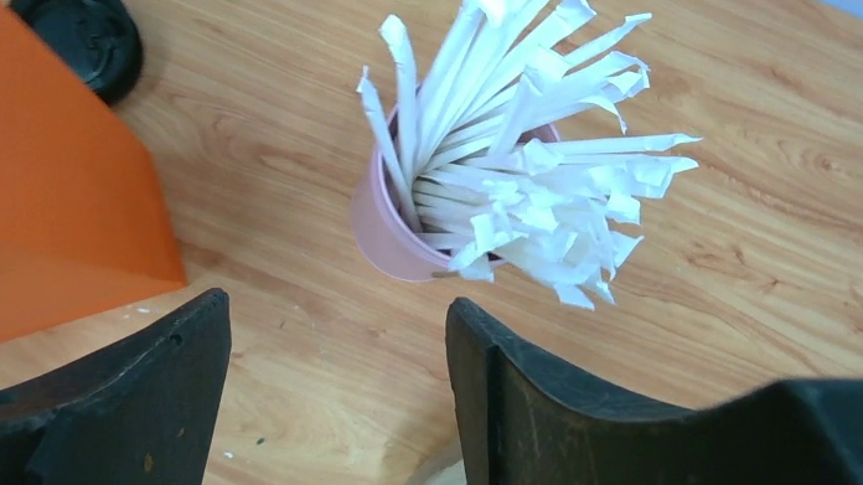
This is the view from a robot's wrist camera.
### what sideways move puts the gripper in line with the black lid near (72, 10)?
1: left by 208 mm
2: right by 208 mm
1

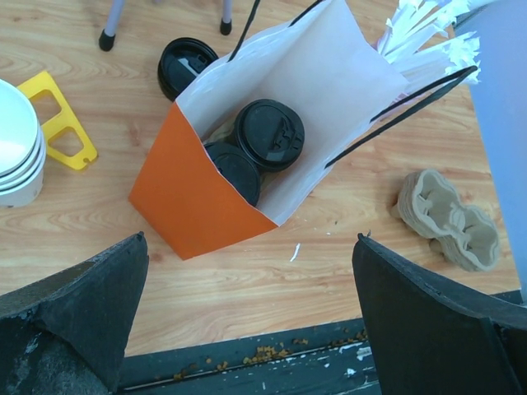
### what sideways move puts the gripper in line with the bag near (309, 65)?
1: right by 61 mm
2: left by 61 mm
1

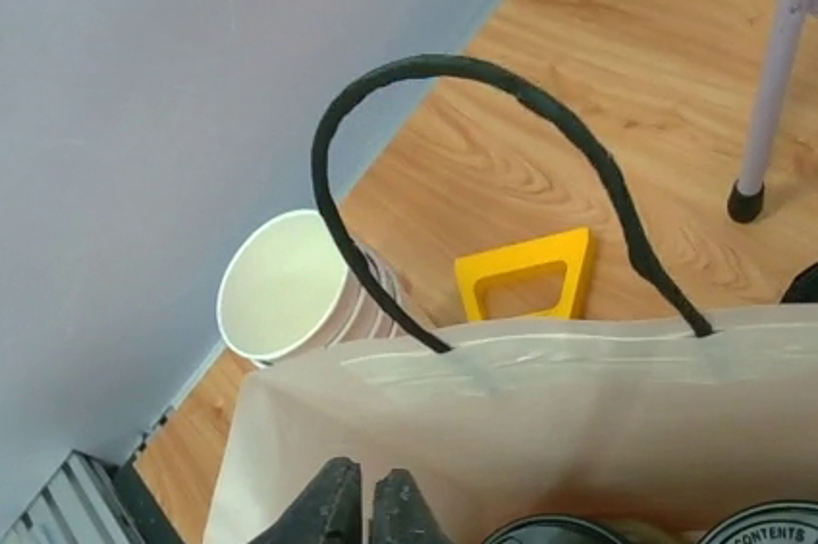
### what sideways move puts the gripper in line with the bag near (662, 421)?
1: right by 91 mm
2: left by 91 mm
1

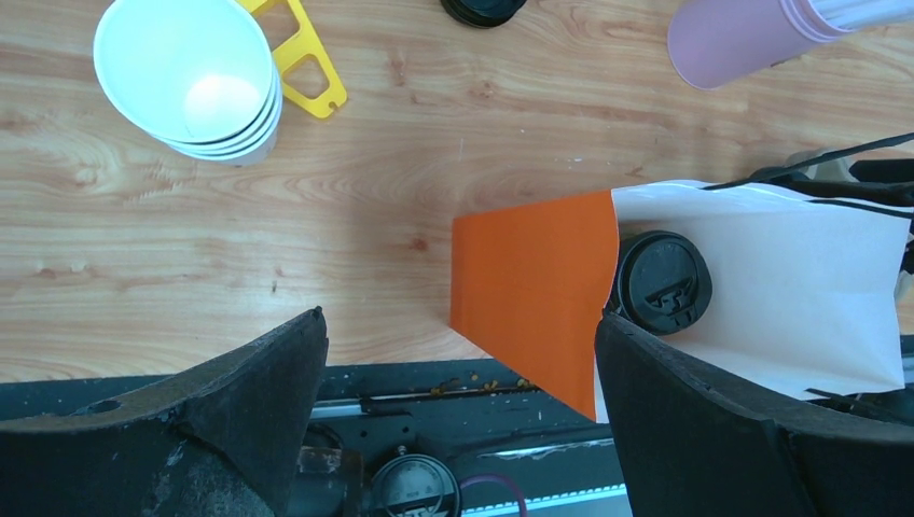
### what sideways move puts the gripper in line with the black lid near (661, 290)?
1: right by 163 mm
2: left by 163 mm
1

